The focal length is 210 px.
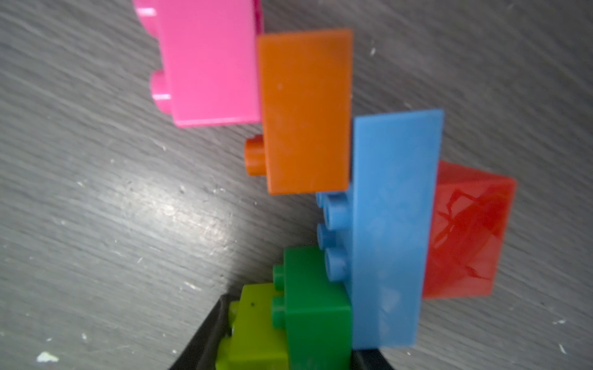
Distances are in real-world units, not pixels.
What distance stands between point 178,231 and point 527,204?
0.457 ft

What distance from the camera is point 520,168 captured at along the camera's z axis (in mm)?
77

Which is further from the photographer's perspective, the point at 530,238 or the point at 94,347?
the point at 94,347

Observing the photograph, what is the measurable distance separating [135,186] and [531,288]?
0.562ft

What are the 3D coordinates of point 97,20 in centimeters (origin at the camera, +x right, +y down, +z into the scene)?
(-6.1, -5.0, 6.7)

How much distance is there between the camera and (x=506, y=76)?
6.9 centimetres

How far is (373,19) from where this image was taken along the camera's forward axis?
0.07m

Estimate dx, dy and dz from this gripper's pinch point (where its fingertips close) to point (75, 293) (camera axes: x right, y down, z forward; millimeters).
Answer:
(-99, -4, 1)

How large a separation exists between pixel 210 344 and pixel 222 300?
0.02 metres

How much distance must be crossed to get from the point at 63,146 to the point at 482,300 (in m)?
0.18

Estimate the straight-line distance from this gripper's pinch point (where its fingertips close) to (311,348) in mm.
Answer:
38

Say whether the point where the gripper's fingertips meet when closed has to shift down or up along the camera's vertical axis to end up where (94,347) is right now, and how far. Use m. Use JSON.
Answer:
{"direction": "down", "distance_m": 0.026}

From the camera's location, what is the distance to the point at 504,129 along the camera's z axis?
7.3 centimetres

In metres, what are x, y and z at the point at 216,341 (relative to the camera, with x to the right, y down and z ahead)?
(-0.022, 0.047, 0.067)

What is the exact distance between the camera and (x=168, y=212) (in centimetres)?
8.4

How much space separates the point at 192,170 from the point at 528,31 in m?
0.12

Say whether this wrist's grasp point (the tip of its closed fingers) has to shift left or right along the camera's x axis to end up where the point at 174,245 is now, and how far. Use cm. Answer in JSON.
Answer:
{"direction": "left", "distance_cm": 4.8}

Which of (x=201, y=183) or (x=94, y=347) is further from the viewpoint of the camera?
(x=94, y=347)

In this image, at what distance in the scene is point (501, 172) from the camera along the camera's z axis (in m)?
0.08

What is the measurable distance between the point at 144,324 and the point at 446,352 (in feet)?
0.48

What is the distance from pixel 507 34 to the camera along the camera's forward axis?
0.07m

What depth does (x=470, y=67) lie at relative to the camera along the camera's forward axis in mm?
68

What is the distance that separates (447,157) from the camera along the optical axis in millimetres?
76

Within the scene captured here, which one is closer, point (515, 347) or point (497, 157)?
point (497, 157)

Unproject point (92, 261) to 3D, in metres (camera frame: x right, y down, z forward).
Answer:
(-0.085, 0.031, 0.092)
